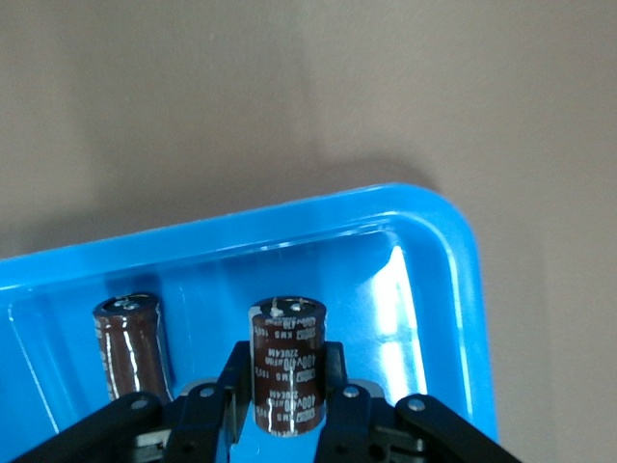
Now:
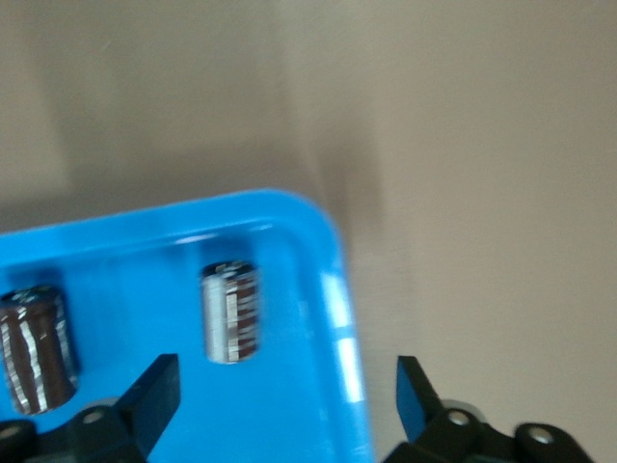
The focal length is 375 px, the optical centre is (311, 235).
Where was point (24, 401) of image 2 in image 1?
hidden
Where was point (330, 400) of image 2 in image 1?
hidden
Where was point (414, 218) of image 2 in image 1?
[545, 212]
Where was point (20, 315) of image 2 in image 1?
[125, 323]
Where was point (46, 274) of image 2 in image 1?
[144, 281]
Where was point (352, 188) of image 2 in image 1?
[474, 180]
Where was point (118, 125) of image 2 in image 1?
[220, 120]
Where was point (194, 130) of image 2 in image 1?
[300, 122]
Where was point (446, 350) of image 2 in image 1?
[581, 365]
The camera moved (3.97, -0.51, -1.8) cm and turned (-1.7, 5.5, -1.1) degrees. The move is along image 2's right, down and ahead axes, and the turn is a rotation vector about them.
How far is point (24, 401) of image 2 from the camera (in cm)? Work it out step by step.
In image 1: hidden, so can't triangulate
Estimated depth ≈ 19.4 cm
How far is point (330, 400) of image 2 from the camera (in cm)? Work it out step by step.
In image 1: hidden, so can't triangulate
Estimated depth ≈ 22.1 cm
